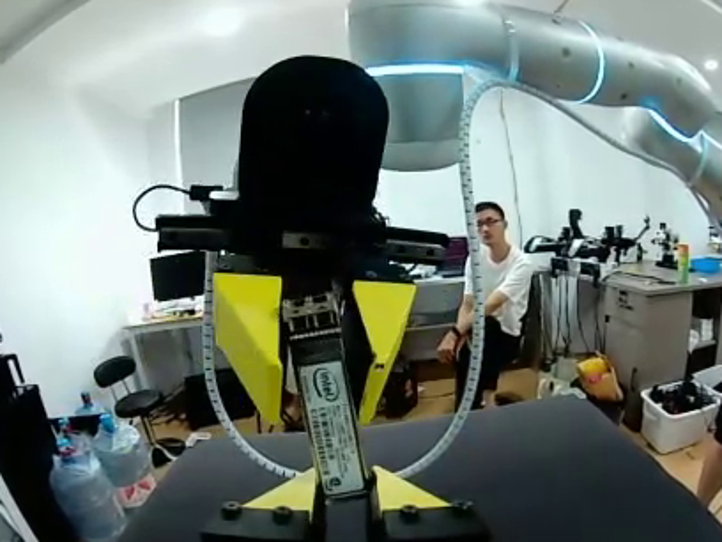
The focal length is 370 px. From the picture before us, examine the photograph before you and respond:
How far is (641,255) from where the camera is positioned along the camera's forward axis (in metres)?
2.358

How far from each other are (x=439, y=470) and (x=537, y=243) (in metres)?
2.125

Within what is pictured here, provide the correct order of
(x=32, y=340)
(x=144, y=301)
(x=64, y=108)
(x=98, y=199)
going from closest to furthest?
(x=32, y=340)
(x=64, y=108)
(x=98, y=199)
(x=144, y=301)

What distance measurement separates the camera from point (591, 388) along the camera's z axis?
4.455 ft

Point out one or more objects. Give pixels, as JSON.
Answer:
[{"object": "optical module", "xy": [328, 402]}]

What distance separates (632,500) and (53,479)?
5.897ft

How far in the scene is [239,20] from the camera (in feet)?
6.300

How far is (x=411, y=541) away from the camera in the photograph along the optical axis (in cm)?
6.4

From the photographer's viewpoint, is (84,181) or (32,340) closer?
(32,340)

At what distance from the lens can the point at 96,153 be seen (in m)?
2.122

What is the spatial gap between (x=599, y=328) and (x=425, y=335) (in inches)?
48.71

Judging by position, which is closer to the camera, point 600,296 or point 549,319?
point 600,296

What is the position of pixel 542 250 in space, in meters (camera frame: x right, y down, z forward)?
(1.156, -0.164, 2.189)

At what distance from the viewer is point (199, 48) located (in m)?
2.107

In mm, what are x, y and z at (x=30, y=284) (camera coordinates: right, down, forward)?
(-1787, -19, 1441)

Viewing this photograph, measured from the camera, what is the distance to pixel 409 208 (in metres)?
2.856

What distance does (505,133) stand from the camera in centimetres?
274.5

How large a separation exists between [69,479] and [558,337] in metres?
2.794
